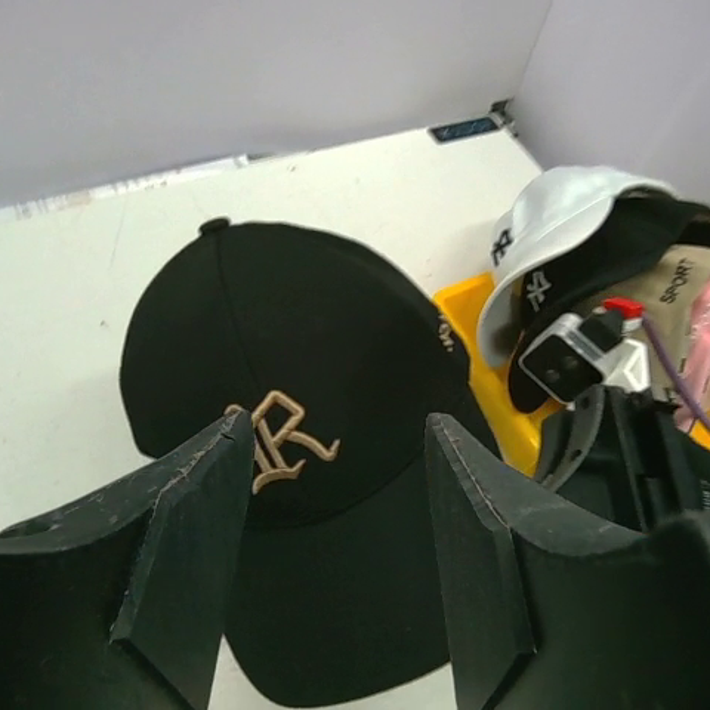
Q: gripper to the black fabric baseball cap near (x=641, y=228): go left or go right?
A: Right
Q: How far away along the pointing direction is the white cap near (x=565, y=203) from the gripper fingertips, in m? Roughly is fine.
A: Around 0.36 meters
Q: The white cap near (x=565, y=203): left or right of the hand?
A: Right
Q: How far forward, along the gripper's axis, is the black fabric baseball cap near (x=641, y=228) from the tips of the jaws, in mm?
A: Around 321 millimeters
